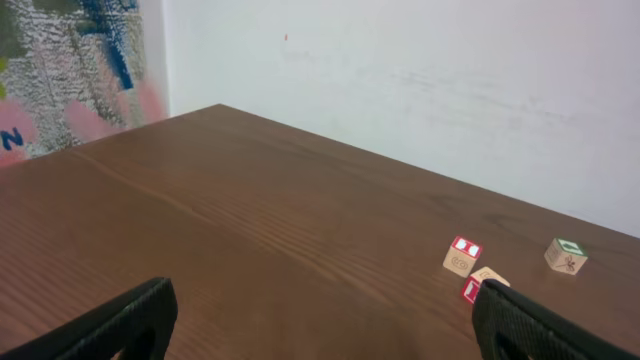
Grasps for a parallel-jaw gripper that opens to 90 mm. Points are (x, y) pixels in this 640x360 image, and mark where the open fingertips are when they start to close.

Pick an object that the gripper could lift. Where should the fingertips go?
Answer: [[540, 255], [584, 268]]

